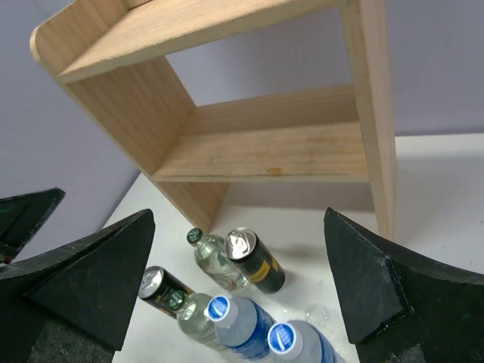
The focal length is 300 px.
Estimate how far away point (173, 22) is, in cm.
32.7
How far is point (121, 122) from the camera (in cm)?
48.1
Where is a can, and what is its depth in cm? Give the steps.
Position in the image: (246, 249)
Endpoints: (243, 271), (267, 249)
Span in pixels = √((267 - 243)² + (271 - 249)²) = 33 px
True span ≈ 5.1 cm
Distance from the camera = focal length · true span / span in pixels = 300 · 5.1 / 33 = 46.4 cm
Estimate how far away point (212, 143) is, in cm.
52.7
